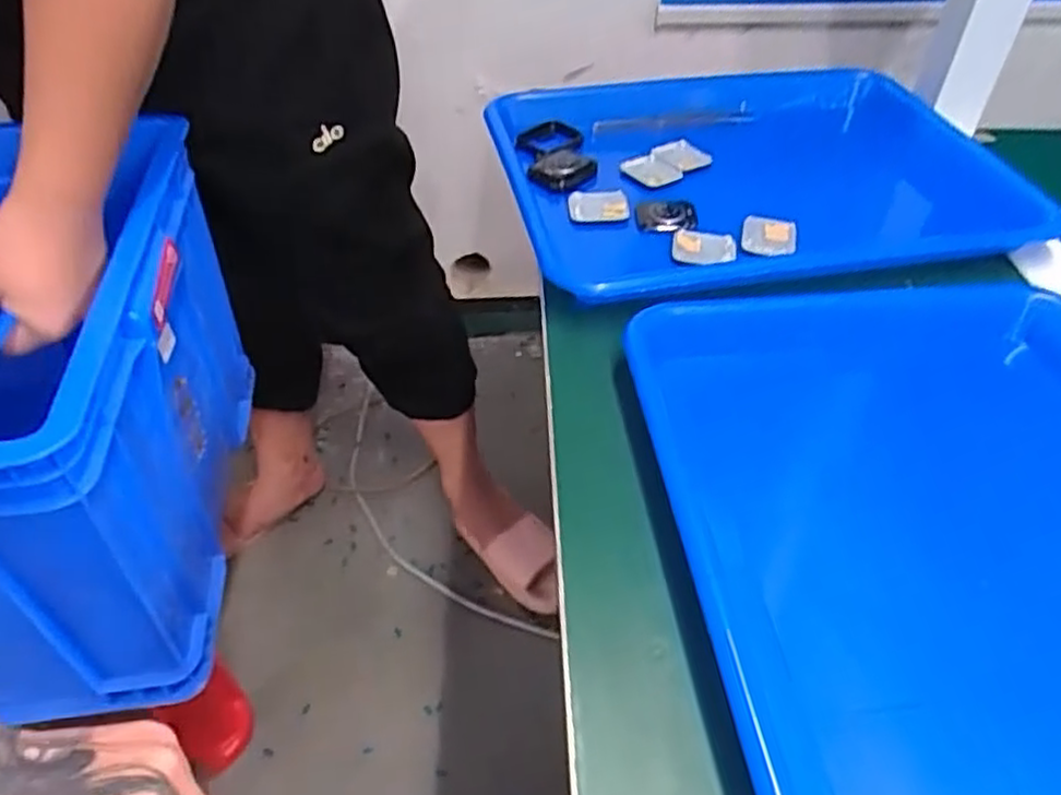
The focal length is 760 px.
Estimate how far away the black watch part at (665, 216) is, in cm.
50.6
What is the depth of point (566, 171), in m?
0.543
